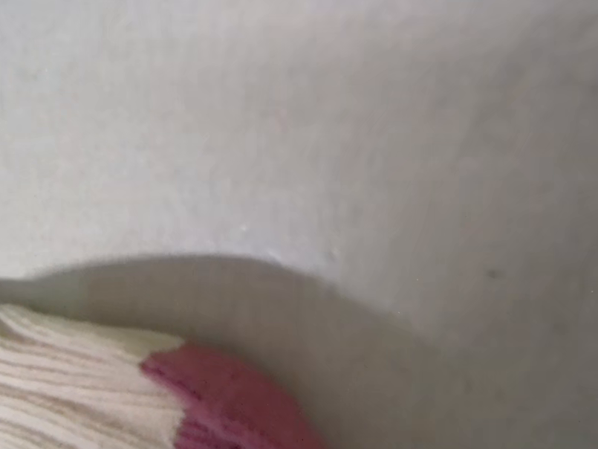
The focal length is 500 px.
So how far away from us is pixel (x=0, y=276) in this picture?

Approximately 10.2 cm

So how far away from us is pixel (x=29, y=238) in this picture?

Approximately 9.7 cm

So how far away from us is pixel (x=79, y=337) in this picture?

Approximately 9.6 cm

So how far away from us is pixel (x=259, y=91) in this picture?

Approximately 7.8 cm

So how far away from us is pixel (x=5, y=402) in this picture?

Approximately 10.5 cm

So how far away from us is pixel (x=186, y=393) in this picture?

Approximately 8.4 cm

